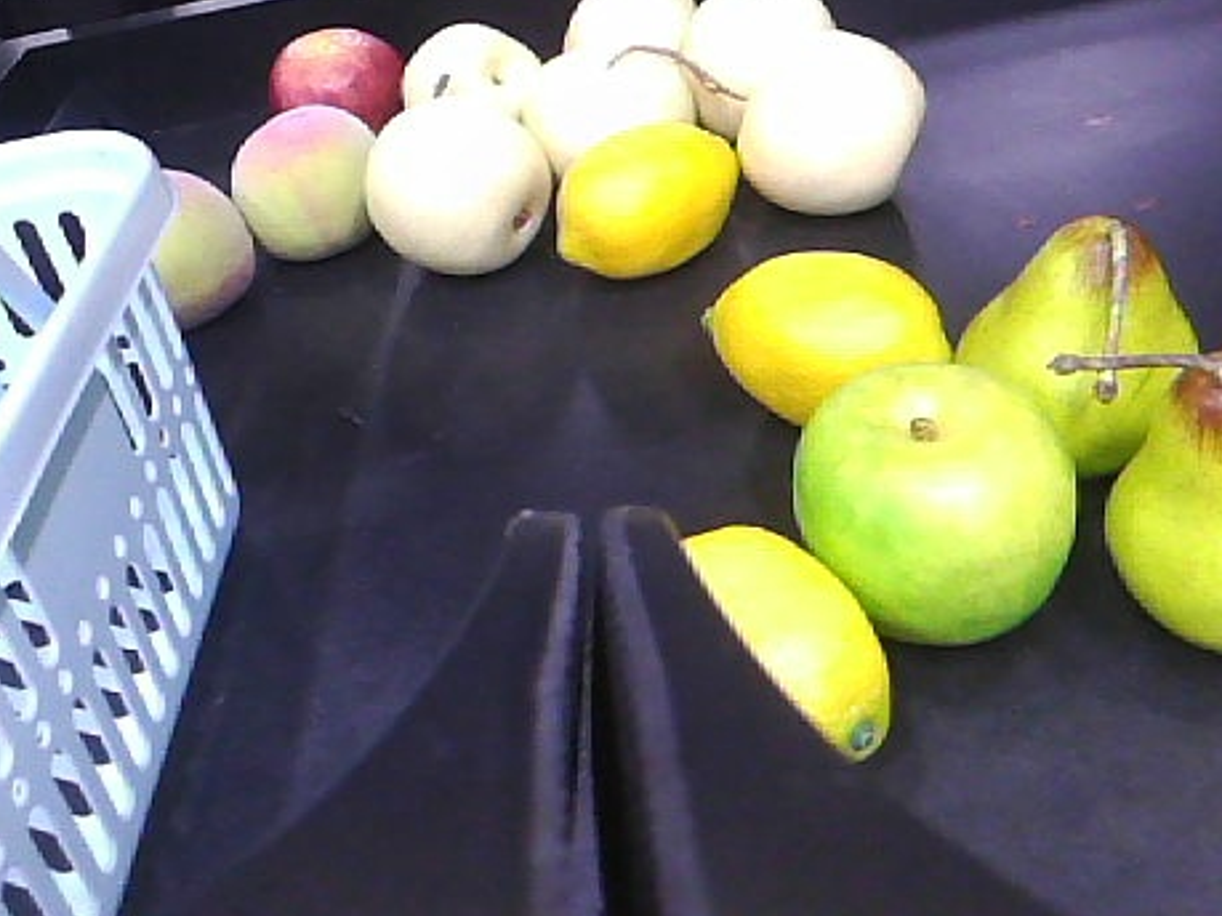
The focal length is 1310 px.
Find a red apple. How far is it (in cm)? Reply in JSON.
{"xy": [339, 67], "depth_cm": 70.6}
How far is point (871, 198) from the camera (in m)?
0.58
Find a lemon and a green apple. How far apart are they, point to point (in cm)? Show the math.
Lemon: at (794, 616), depth ≈ 35.3 cm
Green apple: at (933, 475), depth ≈ 36.2 cm
Gap across the image ≈ 5.4 cm
Depth gap = 36.2 - 35.3 = 0.9 cm
Straight-line distance = √(gap across the image² + depth gap²) = √(5.4² + 0.9²) = 5.5 cm
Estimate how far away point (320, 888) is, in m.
0.06
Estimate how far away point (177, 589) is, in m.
0.43
